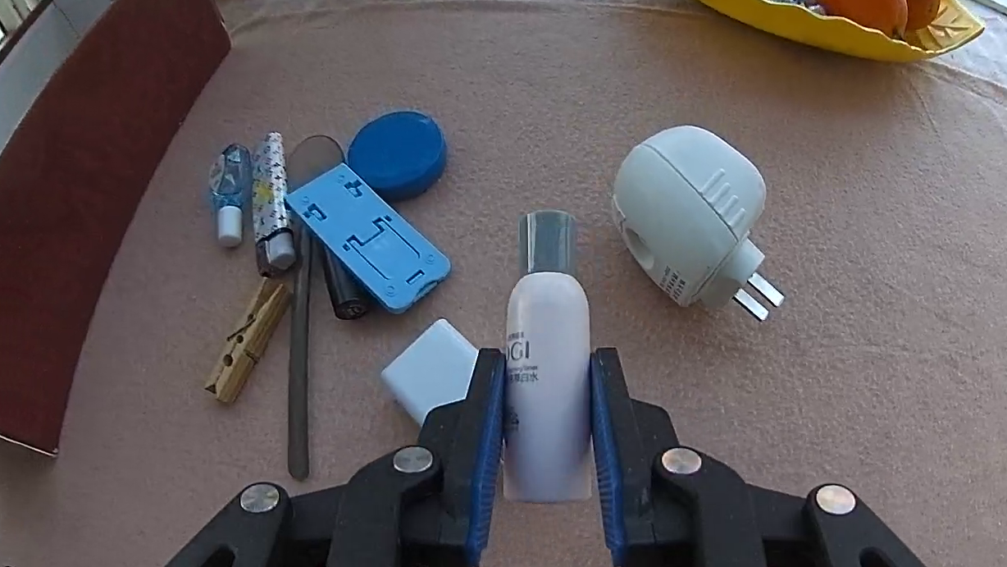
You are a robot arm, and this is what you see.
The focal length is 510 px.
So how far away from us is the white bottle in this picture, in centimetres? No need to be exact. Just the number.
11
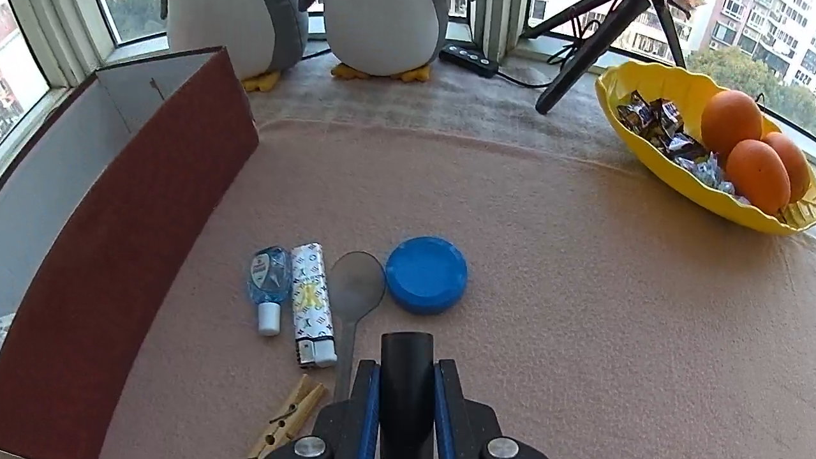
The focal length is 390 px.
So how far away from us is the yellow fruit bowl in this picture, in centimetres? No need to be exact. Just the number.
32
